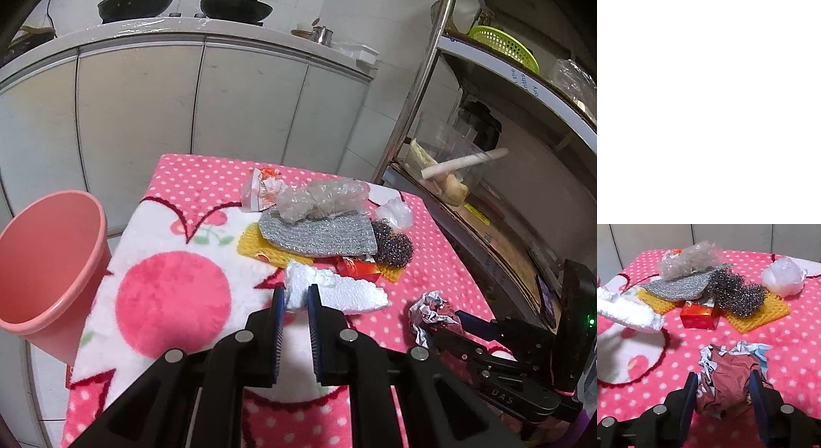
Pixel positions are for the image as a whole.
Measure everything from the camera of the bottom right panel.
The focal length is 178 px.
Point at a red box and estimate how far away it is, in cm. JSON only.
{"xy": [699, 316], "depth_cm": 20.5}
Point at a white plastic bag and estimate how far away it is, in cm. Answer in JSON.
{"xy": [783, 278], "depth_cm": 22.7}
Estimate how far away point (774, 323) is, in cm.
21.8
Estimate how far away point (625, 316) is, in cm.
15.1
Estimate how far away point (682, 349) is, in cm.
19.9
